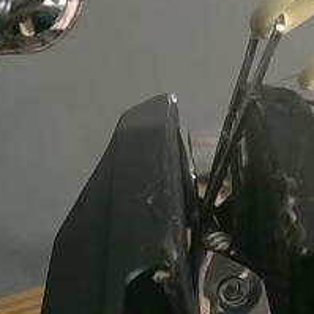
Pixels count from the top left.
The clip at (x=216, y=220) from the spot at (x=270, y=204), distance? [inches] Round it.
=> 1 in
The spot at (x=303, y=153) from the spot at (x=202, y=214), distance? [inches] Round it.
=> 1 in
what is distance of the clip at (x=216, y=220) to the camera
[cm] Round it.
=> 9 cm
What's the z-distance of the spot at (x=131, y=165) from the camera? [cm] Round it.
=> 8 cm
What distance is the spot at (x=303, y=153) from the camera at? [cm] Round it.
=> 8 cm
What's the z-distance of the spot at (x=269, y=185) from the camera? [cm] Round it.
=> 7 cm
